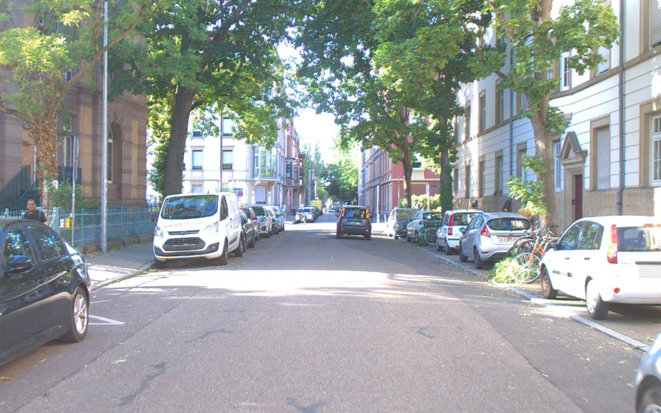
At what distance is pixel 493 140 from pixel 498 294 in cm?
2222

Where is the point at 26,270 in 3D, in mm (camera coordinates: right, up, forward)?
(-2902, -580, 6918)

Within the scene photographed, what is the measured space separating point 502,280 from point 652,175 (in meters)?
5.25

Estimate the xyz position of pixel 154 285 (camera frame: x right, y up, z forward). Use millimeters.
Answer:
(-3511, -1512, 14610)

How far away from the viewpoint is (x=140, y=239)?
27564mm

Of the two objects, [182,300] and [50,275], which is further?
[182,300]

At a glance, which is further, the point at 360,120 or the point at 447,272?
the point at 360,120

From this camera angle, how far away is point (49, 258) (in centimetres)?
766

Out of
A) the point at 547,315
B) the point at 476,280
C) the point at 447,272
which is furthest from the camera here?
the point at 447,272

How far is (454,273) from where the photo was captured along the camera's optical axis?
60.2 ft

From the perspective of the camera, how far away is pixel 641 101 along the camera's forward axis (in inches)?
739

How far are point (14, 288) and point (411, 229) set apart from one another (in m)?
30.0

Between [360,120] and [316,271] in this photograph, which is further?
[360,120]

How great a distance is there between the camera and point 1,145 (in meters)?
28.6

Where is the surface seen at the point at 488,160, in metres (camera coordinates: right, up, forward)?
(7.72, 2.15, 36.44)

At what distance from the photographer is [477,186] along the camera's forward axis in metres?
39.2

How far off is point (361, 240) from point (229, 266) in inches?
522

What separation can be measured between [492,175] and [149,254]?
61.9ft

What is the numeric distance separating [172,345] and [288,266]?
10615mm

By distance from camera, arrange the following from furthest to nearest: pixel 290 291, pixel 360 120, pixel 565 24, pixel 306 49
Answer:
1. pixel 360 120
2. pixel 306 49
3. pixel 565 24
4. pixel 290 291

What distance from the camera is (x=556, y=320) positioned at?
35.5 ft

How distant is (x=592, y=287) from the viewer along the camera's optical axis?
1142 centimetres

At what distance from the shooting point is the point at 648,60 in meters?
18.3
